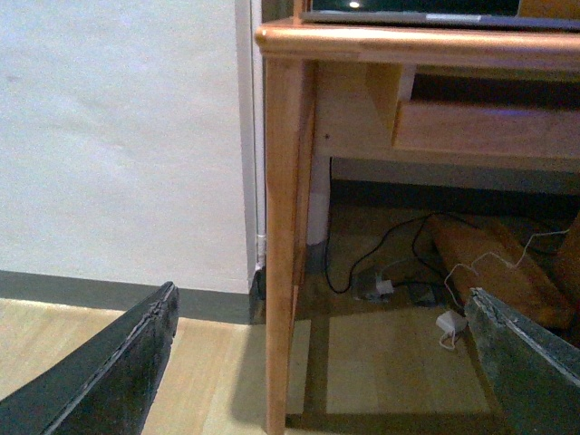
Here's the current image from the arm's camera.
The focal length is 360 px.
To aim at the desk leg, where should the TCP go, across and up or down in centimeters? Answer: 0.9 centimetres to the left; 1.6 centimetres up
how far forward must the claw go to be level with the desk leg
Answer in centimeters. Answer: Approximately 30.1 centimetres
